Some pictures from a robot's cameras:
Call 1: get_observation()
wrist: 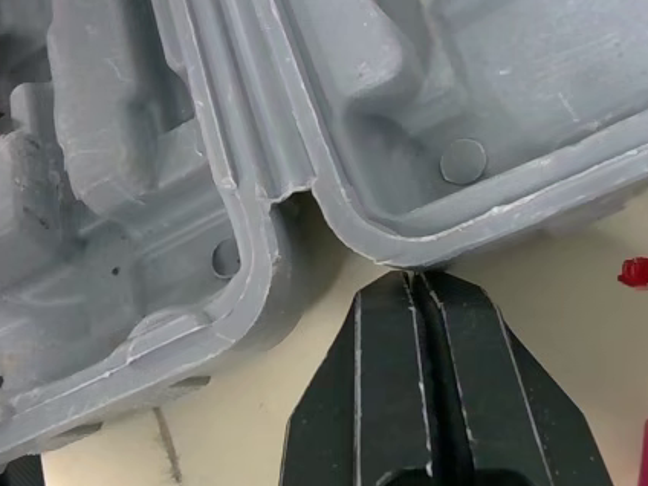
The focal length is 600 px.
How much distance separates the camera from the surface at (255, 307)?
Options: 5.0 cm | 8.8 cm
8.8 cm
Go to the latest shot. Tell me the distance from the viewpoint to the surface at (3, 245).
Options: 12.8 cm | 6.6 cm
12.8 cm
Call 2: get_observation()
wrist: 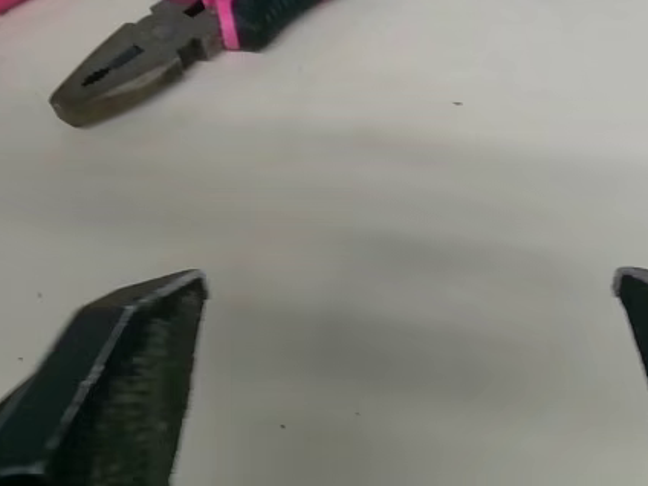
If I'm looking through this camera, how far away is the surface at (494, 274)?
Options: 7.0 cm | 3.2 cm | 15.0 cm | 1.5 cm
15.0 cm
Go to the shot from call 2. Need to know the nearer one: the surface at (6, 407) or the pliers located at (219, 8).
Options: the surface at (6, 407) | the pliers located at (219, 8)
the surface at (6, 407)
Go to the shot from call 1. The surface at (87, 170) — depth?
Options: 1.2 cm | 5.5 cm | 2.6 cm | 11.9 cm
11.9 cm
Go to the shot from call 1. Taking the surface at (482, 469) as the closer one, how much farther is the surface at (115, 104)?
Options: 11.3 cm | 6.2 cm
6.2 cm
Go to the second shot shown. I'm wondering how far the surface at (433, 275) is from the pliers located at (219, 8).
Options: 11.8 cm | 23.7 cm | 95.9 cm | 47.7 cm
11.8 cm
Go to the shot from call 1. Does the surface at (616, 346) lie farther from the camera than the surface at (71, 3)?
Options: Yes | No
No
